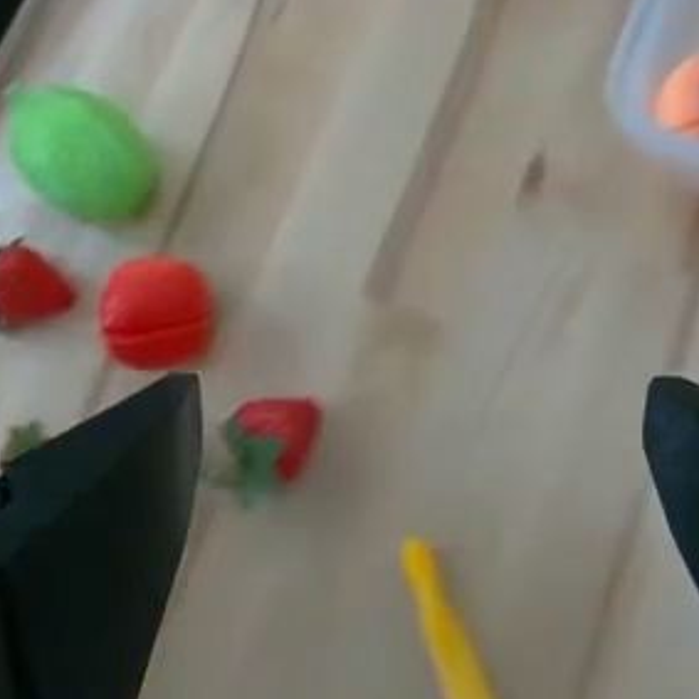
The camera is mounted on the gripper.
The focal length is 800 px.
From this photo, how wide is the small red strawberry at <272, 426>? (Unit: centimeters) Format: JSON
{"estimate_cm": 3.0}
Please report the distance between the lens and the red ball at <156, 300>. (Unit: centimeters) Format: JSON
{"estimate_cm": 29.8}
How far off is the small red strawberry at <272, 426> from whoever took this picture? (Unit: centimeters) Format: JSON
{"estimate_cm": 28.2}
